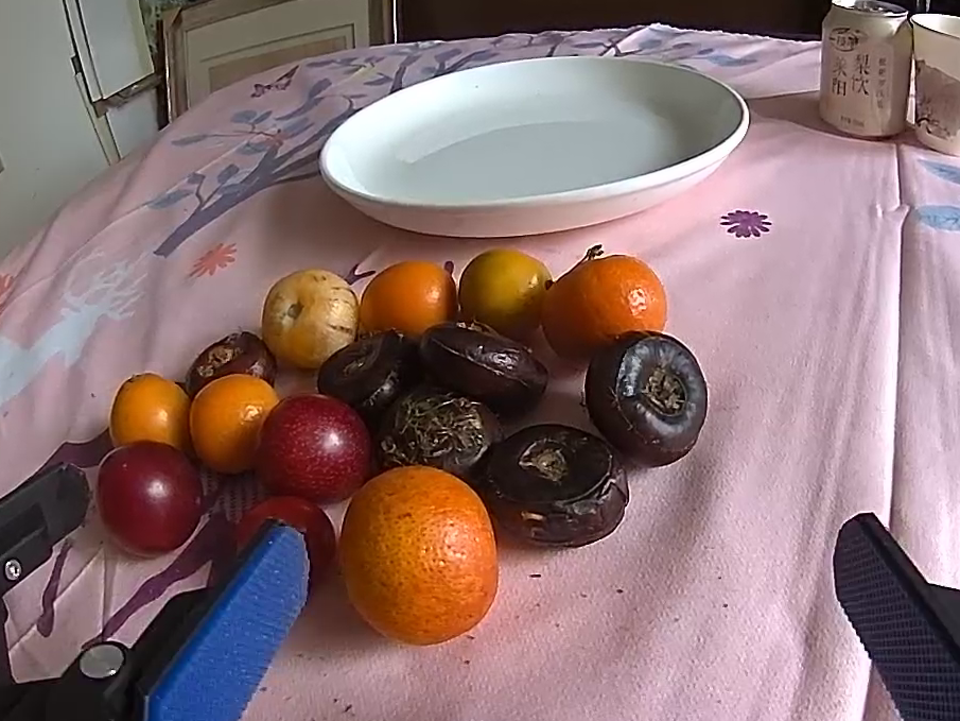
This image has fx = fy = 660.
[request] Is the dark brown fruit at column 555, row 484 skinnier than 0.02 m? Answer in JSON.
[reply] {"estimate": false}
[request] does moving the big orange at column 419, row 555 to the white plate at column 555, row 143 mean bringing it closer to the camera or farther from the camera? Answer in JSON.
[reply] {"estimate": "farther"}
[request] Toward the big orange at column 419, row 555, does the white plate at column 555, row 143 need to move up or down in the image? Answer in JSON.
[reply] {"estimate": "down"}
[request] If the robot picked up the white plate at column 555, row 143 and set it down at the dark brown fruit at column 555, row 484, would the object move farther from the camera or closer to the camera? Answer in JSON.
[reply] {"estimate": "closer"}
